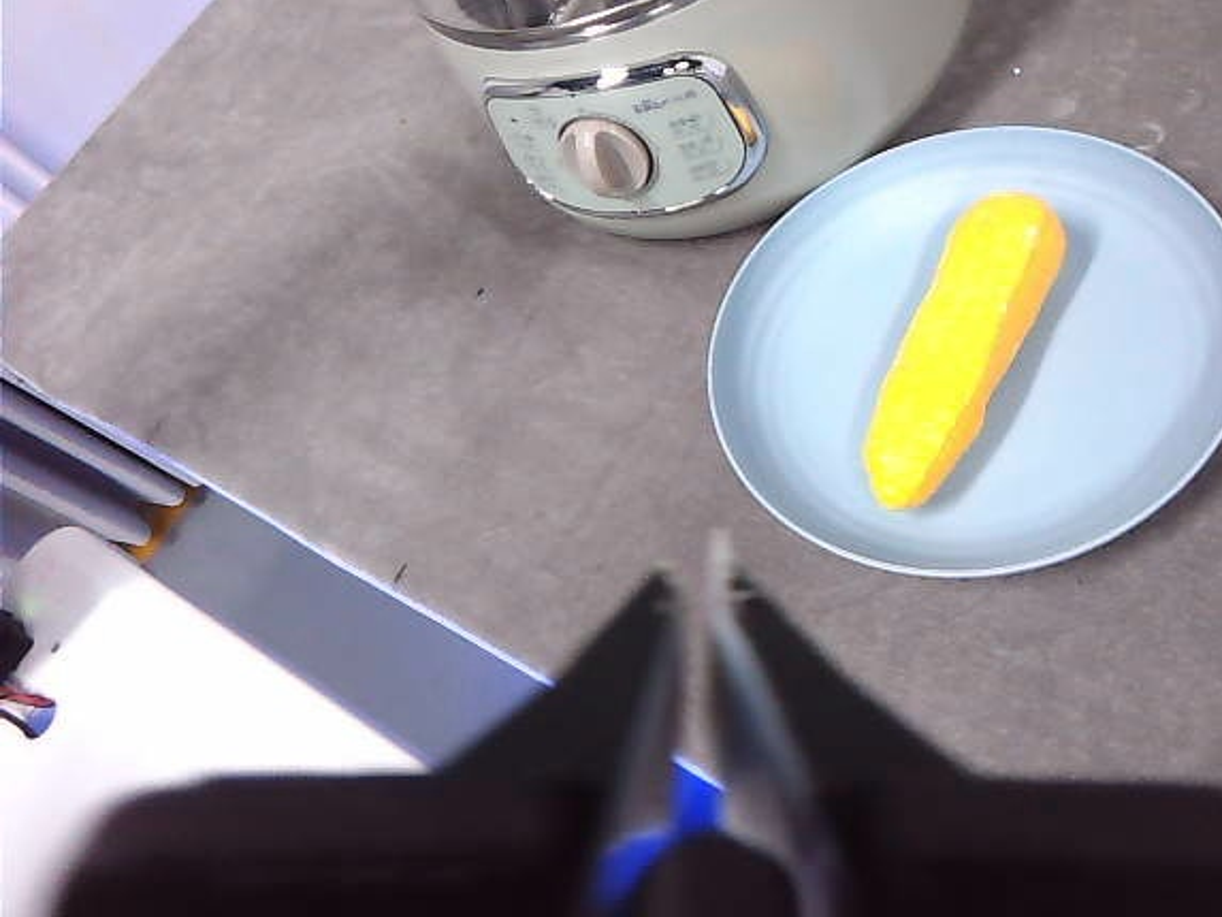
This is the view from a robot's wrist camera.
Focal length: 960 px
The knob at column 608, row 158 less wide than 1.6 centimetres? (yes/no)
no
